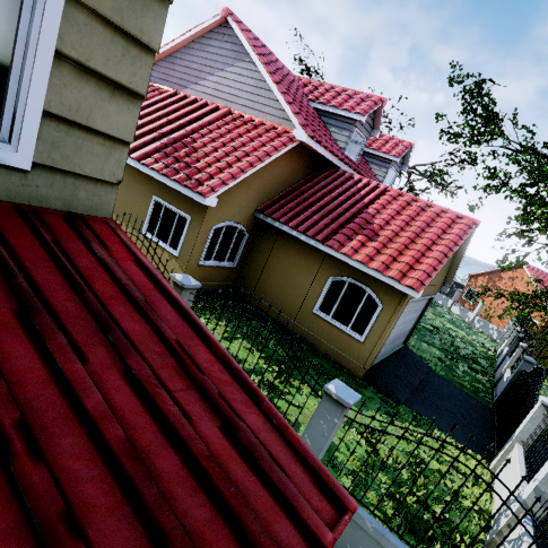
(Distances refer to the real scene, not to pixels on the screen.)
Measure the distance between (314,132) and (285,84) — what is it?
2.79m

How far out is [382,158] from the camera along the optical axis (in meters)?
21.3

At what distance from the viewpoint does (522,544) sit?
570 cm

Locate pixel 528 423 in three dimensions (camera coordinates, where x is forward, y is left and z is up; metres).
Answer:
(9.18, -6.49, -3.83)

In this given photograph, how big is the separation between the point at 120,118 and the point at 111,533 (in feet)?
6.52

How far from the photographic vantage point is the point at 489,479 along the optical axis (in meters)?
9.24

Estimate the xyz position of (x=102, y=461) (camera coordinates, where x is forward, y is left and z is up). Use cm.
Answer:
(100, 50, -55)

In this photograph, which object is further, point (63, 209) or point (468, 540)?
point (468, 540)

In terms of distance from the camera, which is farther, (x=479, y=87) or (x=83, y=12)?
(x=479, y=87)

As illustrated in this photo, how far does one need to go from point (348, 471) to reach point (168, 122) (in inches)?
522

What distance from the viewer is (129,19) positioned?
188cm

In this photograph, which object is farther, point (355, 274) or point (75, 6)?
point (355, 274)

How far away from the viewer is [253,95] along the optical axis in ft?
46.4

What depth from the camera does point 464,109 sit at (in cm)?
1786

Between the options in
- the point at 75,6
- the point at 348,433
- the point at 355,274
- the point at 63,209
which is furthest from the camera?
the point at 355,274

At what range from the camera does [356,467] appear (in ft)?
23.1

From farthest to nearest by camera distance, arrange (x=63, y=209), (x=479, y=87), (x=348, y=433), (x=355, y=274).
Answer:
(x=479, y=87) > (x=355, y=274) > (x=348, y=433) > (x=63, y=209)

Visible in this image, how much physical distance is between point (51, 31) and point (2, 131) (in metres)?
0.50

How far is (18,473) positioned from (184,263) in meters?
11.2

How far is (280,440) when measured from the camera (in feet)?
4.93

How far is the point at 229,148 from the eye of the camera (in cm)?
1239

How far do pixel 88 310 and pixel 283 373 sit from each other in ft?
28.6

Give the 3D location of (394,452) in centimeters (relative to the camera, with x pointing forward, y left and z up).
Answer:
(822, -280, -416)
